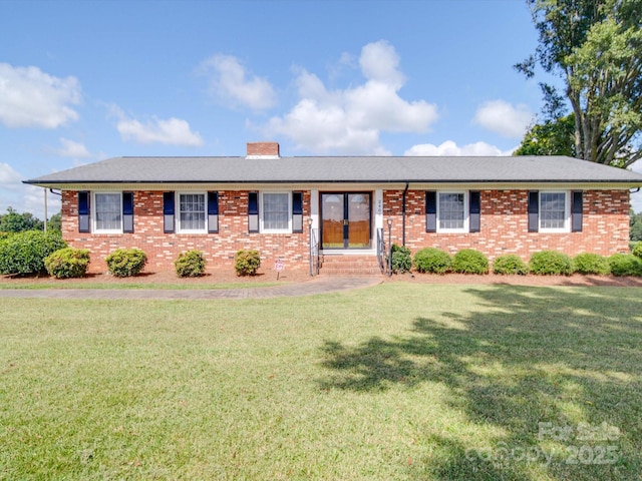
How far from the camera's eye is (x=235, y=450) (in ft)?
7.98

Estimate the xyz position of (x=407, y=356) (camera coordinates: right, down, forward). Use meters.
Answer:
(1.07, 1.42, 4.21)

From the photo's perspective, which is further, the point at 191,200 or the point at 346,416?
the point at 191,200

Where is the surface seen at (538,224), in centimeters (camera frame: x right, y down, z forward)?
(778, -56, 1228)

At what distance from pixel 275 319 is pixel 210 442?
136 inches

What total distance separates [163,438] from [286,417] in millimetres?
937

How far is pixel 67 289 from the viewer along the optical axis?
8.87 m

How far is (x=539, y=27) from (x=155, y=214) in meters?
20.7

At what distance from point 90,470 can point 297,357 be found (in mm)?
2293

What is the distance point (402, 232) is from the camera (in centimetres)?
1238

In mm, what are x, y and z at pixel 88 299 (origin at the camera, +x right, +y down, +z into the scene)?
(-5173, 1307, 7641)

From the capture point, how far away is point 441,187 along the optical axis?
12.3m

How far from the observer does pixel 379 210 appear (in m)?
12.4

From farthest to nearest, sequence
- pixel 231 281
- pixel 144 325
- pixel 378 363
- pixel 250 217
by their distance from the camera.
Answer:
pixel 250 217, pixel 231 281, pixel 144 325, pixel 378 363

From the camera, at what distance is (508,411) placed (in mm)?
2938

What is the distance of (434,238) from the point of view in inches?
488

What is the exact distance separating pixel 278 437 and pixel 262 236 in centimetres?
1012

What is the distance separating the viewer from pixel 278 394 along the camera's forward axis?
3246 millimetres

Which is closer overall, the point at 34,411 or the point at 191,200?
the point at 34,411

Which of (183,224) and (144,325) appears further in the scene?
(183,224)

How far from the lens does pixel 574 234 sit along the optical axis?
40.2 ft

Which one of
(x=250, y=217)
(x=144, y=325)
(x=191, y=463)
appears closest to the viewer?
(x=191, y=463)

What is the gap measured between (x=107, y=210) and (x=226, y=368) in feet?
36.3
